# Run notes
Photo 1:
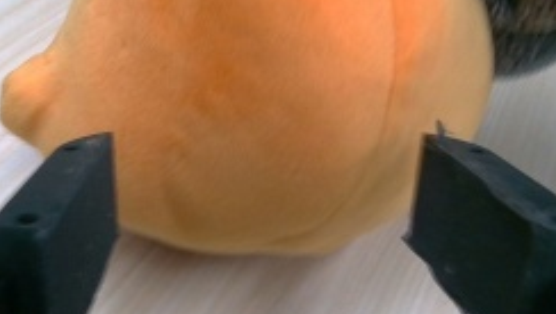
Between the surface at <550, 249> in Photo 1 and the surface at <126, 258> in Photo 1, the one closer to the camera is the surface at <550, 249> in Photo 1.
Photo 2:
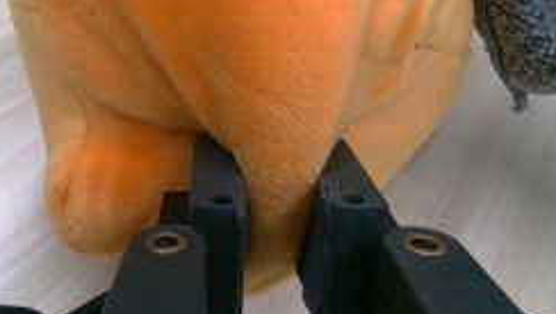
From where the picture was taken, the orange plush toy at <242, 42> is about 3.1 inches away.
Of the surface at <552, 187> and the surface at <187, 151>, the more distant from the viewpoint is the surface at <552, 187>.
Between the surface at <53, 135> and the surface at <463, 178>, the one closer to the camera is the surface at <53, 135>.
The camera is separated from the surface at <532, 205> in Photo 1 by 3.0 inches.
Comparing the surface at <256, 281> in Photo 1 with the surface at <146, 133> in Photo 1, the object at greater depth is the surface at <256, 281> in Photo 1.
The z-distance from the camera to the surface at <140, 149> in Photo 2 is 3.8 inches.
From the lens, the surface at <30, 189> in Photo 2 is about 5.8 inches away.
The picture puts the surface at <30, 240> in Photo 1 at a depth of 2.4 inches.
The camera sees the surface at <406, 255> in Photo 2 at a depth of 2.8 inches.
